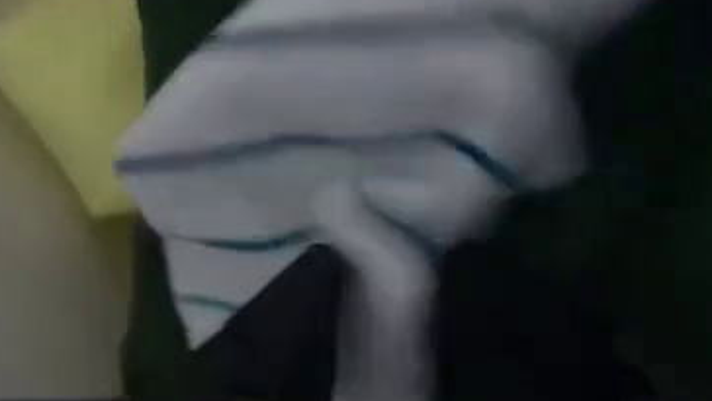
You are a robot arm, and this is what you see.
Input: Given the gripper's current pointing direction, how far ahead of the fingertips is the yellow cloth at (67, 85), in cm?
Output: 8.8 cm.
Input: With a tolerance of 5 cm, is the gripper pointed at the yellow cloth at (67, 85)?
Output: No.
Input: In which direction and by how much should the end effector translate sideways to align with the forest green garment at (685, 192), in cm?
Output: Right: 4.9 cm.
